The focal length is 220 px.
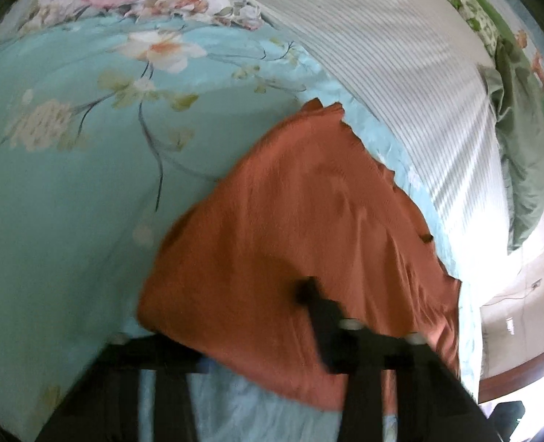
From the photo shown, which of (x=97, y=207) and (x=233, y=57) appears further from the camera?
(x=233, y=57)

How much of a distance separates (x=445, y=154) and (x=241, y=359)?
527mm

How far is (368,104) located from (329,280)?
38.4 centimetres

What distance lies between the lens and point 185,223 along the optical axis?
0.377 ft

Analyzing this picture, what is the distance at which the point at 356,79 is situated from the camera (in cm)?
35.3

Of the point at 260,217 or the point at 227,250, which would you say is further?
the point at 260,217

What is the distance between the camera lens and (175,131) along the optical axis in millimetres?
141

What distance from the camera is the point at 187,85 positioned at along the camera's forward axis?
0.17 meters

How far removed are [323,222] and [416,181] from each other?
14.76 inches

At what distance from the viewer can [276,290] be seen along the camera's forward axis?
124mm

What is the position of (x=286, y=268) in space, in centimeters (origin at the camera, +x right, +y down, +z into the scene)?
(0.9, 2.8, 13.4)

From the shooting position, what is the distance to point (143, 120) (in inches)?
5.00

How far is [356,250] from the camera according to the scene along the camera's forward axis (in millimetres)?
179

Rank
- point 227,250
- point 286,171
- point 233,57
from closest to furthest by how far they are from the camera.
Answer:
point 227,250, point 286,171, point 233,57

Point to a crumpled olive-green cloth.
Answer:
(520, 154)

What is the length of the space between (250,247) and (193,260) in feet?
0.11

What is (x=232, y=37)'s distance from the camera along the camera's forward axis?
0.24 m

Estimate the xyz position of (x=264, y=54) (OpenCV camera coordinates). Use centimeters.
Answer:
(-0.9, -24.0, 26.1)
